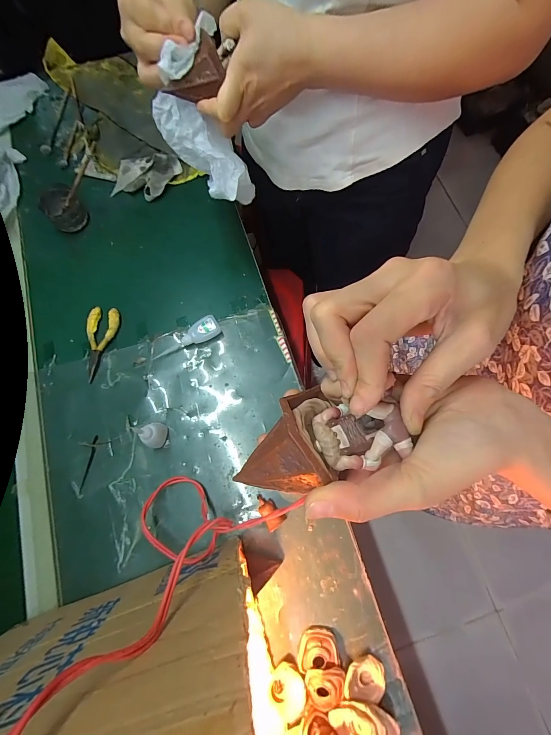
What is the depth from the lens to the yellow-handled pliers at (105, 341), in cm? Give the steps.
Edge pixels: (97, 306), (91, 383)
Real size across the line of sight ~ 12.8 cm
Size in pixels = sqrt((97 - 91)**2 + (383 - 306)**2) = 77 px
Focal length ~ 320 px
Distance = focal length * real size / size in pixels = 320 * 12.8 / 77 = 53.2 cm
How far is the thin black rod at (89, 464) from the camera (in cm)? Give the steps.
Edge pixels: (97, 434), (79, 494)
Real size across the line of sight ~ 9.4 cm
Size in pixels = sqrt((97 - 79)**2 + (494 - 434)**2) = 63 px
Distance = focal length * real size / size in pixels = 320 * 9.4 / 63 = 47.7 cm
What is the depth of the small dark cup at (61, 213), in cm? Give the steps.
Edge pixels: (48, 190), (81, 231)
Real size across the line of sight ~ 9.6 cm
Size in pixels = sqrt((81 - 48)**2 + (231 - 190)**2) = 53 px
Distance = focal length * real size / size in pixels = 320 * 9.6 / 53 = 58.0 cm
